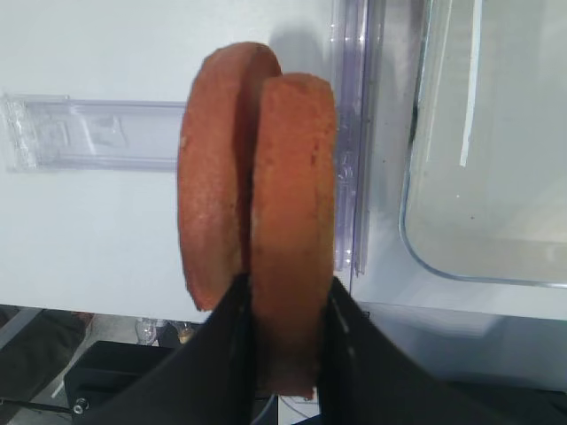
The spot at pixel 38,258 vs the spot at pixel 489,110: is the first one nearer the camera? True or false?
False.
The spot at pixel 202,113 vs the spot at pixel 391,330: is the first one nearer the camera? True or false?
True.
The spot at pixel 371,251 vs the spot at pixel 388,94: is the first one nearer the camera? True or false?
False.
